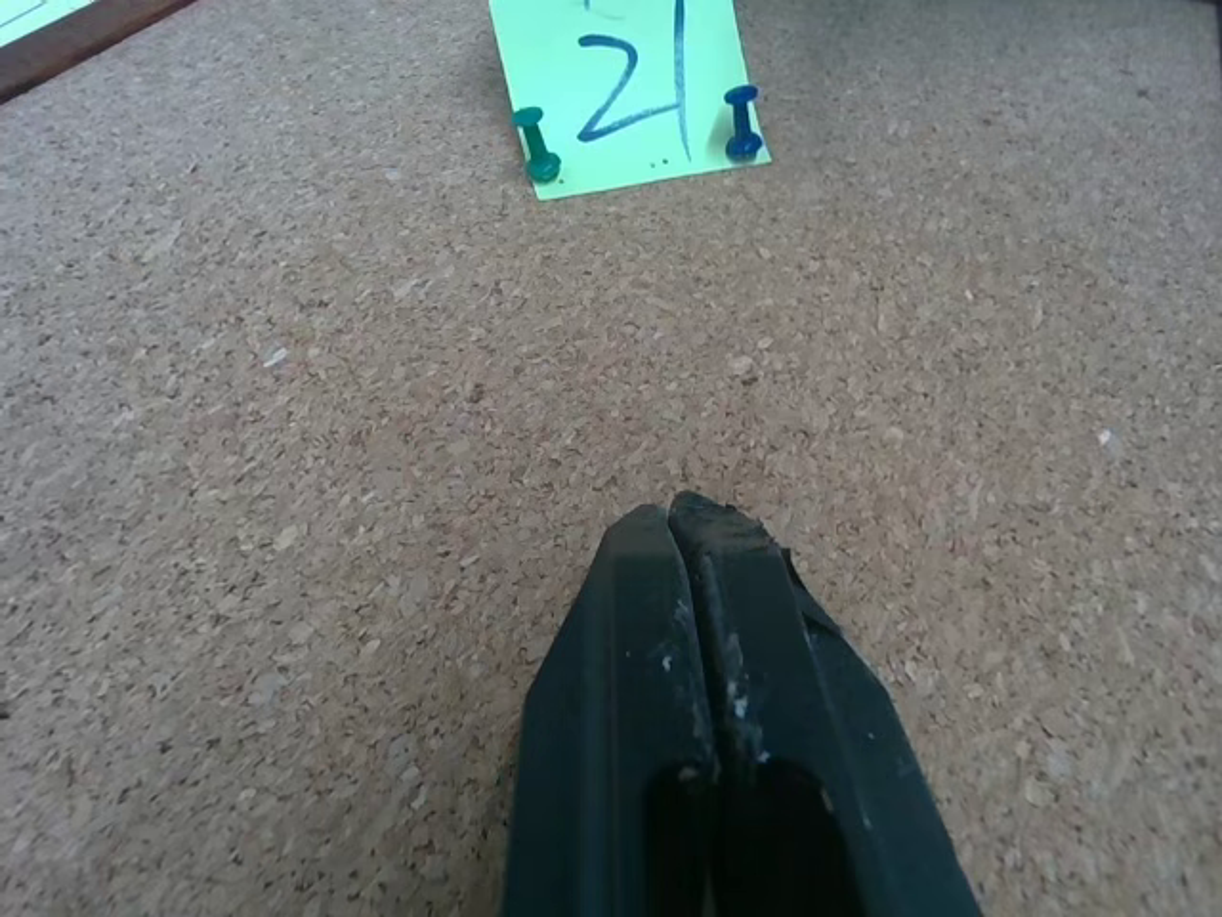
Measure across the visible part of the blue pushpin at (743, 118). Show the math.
True size: about 1.5 cm
Edge pixels: (742, 86), (745, 161)
Size in the image = sqrt((745 - 742)^2 + (161 - 86)^2) = 75 px
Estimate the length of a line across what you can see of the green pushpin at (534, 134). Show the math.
True size: about 1.5 cm
Edge pixels: (527, 107), (547, 182)
Size in the image = sqrt((547 - 527)^2 + (182 - 107)^2) = 78 px
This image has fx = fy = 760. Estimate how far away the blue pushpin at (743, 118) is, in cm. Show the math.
Distance from the camera = focal length * true size / size in the image = 760 * 1.5 / 75 = 15.2 cm
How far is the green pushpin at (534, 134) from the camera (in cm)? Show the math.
Distance from the camera = focal length * true size / size in the image = 760 * 1.5 / 78 = 14.6 cm
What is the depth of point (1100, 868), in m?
0.083
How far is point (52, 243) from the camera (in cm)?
14.3
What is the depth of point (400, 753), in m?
0.090
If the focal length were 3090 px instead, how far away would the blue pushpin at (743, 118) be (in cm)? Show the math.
Distance from the camera = focal length * true size / size in the image = 3090 * 1.5 / 75 = 61.8 cm
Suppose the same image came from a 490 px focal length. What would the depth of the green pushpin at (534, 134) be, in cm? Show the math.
Distance from the camera = focal length * true size / size in the image = 490 * 1.5 / 78 = 9.4 cm
